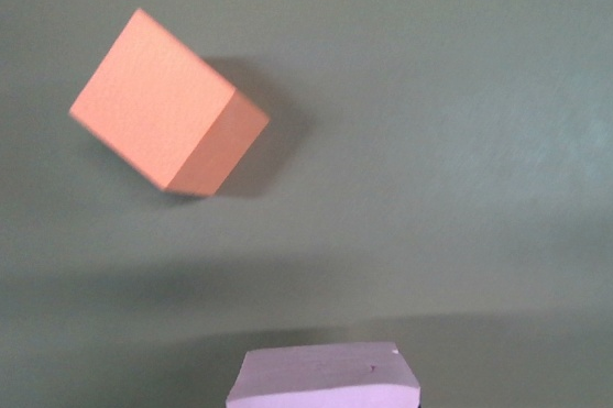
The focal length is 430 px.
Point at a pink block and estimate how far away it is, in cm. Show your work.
Location: (160, 108)
Opposite edges: (127, 160), (206, 64)
Span in pixels = sqrt((206 - 127)^2 + (160 - 64)^2) = 124 px
Real span: about 5.7 cm
Distance from the camera = focal length * real span / span in pixels = 430 * 5.7 / 124 = 19.8 cm
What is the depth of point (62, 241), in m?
0.27
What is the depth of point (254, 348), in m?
0.27
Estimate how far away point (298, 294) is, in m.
0.27
